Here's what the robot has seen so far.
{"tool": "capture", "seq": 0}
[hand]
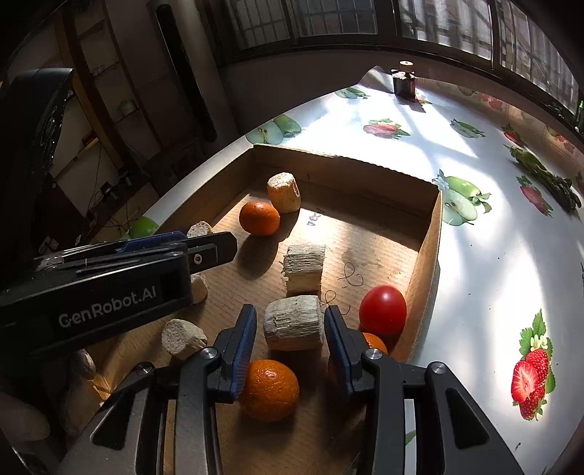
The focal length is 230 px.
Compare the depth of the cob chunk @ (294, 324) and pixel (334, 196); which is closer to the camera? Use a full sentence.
Looking at the cob chunk @ (294, 324) and pixel (334, 196), what sits nearer the lens is the cob chunk @ (294, 324).
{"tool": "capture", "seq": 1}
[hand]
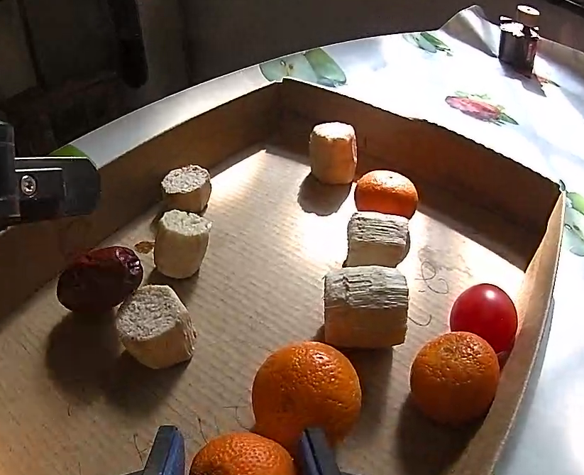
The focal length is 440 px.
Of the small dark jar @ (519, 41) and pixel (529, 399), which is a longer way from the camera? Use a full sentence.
Comparing the small dark jar @ (519, 41) with pixel (529, 399), the object at greater depth is the small dark jar @ (519, 41).
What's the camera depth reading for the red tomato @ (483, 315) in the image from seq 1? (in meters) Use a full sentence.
Along the camera's viewing axis, the red tomato @ (483, 315) in the image from seq 1 is 0.155 metres out.
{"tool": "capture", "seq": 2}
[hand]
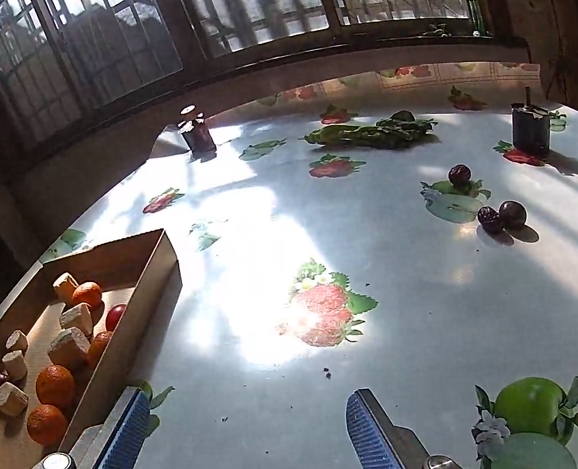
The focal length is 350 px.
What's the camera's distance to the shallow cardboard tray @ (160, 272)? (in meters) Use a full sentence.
From the look of it, the shallow cardboard tray @ (160, 272) is 0.307 metres from the camera.
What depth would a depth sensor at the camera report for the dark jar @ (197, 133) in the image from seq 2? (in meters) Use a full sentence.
The estimated depth of the dark jar @ (197, 133) in the image from seq 2 from the camera is 0.701 metres.
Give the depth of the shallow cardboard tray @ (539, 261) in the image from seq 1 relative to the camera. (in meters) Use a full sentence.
The depth of the shallow cardboard tray @ (539, 261) in the image from seq 1 is 0.186 metres.
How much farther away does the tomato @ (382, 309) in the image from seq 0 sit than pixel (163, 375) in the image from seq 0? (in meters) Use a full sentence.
The tomato @ (382, 309) in the image from seq 0 sits deeper in the scene than pixel (163, 375) in the image from seq 0, by 0.048 metres.
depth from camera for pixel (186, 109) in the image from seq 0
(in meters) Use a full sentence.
The estimated depth of pixel (186, 109) in the image from seq 0 from the camera is 1.355 metres.
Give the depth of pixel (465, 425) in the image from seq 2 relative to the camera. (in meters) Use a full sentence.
The camera sees pixel (465, 425) in the image from seq 2 at a depth of 0.143 metres.
